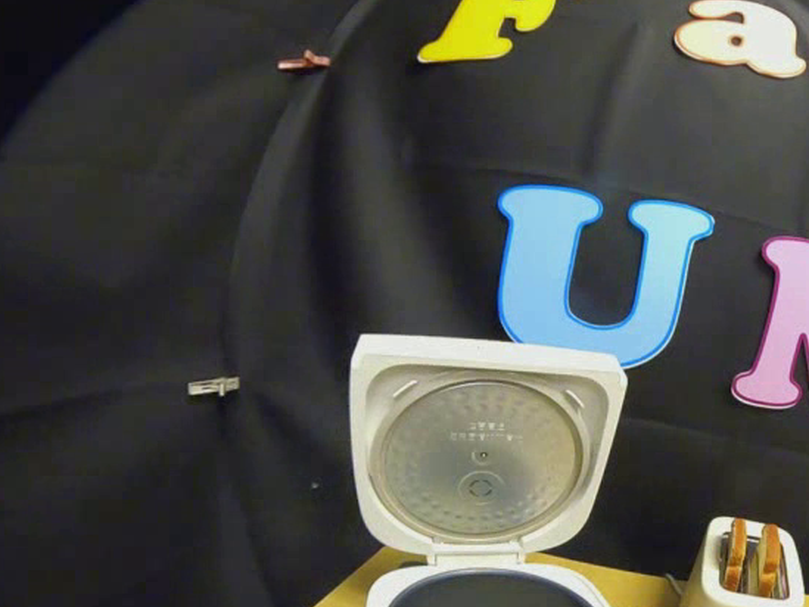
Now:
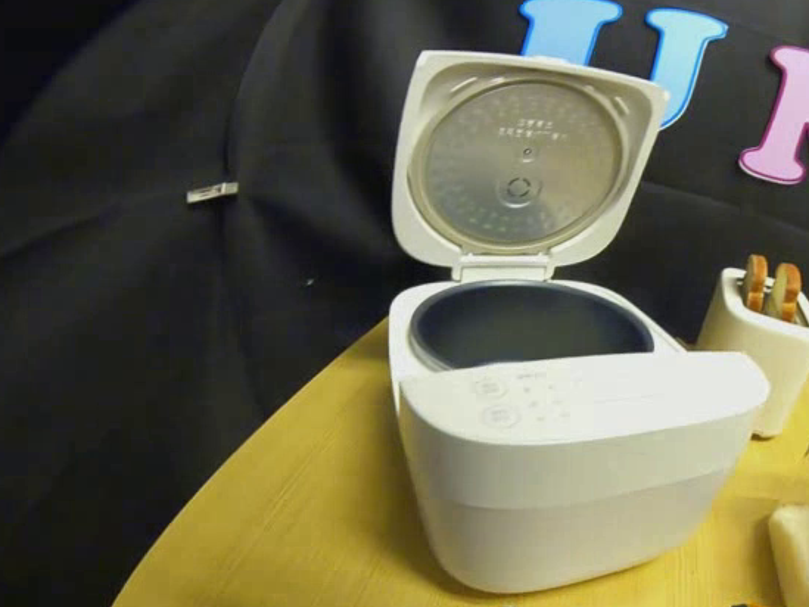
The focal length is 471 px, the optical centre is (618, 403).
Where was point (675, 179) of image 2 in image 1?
[666, 415]
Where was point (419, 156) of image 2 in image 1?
[376, 458]
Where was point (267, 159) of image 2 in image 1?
[265, 356]
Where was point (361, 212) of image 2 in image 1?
hidden
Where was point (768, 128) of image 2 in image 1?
[761, 346]
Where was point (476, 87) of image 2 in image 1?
[422, 389]
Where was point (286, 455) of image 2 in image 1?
out of view
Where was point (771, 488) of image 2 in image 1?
out of view
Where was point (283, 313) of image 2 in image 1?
[288, 513]
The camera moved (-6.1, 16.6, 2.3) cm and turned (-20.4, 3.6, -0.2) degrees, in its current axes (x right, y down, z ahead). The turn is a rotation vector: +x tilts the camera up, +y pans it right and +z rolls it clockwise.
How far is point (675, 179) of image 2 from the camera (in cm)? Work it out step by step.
Match in image 1: (666, 415)
Lens distortion: too large to triangulate
Estimated depth ≈ 65.7 cm
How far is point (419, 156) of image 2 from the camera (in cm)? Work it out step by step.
Match in image 1: (376, 458)
Lens distortion: too large to triangulate
Estimated depth ≈ 32.9 cm
